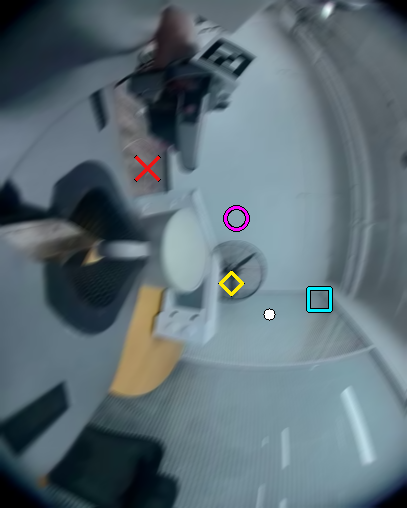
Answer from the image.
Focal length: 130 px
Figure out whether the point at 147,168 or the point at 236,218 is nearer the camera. The point at 147,168.
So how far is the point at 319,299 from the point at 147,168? Roughly 283 cm.
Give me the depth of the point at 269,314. Roughly 131 cm.
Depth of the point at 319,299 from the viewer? Roughly 138 cm.
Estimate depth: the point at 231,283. Roughly 153 cm.
